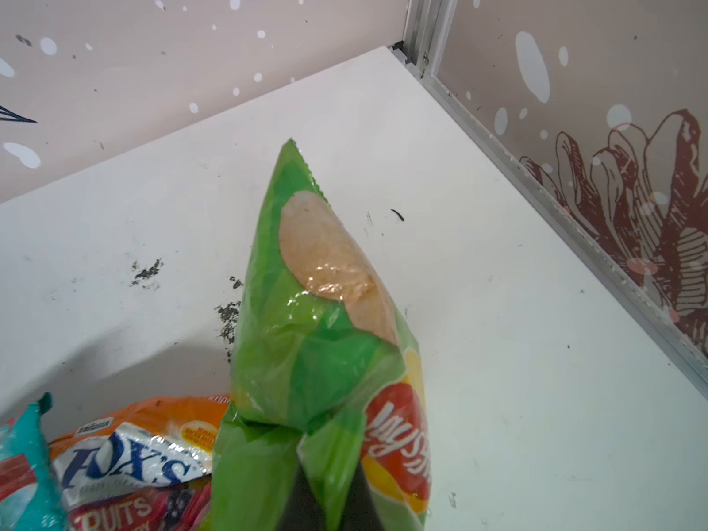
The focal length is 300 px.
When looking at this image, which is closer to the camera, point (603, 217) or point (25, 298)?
point (25, 298)

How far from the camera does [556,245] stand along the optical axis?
275mm

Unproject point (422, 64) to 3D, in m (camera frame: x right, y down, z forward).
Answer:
(0.089, -0.249, 0.399)

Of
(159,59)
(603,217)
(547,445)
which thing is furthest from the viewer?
(603,217)

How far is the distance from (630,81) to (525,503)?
294 mm

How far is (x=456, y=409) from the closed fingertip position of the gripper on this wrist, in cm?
15.6

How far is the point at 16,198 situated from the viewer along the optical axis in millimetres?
268

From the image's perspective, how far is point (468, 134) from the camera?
0.32 m

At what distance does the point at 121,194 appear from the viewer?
27.4 cm

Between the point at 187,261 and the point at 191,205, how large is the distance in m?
0.06

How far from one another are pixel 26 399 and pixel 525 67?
50.7 cm

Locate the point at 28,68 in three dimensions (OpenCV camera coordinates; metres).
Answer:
(-0.271, -0.153, 0.222)

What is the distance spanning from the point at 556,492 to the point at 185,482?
0.23m

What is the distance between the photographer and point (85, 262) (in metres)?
0.25

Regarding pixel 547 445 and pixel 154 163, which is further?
pixel 154 163

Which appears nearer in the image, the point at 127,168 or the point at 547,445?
the point at 547,445

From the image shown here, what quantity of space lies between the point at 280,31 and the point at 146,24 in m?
0.13

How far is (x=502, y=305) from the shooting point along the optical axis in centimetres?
25.2

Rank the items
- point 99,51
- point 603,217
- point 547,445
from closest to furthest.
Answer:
point 547,445 < point 99,51 < point 603,217

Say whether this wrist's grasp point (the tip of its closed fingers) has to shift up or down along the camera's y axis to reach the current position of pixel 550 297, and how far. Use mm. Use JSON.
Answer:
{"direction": "up", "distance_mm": 25}

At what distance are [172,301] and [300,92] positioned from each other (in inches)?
9.86

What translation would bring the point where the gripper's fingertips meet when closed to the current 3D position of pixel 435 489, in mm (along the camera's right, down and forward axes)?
(61, 87, 106)

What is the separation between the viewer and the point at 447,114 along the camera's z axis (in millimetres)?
329

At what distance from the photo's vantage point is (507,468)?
20.9 cm

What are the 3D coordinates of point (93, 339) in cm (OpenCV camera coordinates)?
(-20.9, 5.5, 22.3)

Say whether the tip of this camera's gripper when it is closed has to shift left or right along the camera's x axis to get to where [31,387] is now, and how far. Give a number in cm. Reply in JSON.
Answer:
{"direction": "left", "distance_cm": 23.6}

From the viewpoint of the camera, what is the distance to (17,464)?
14.6cm
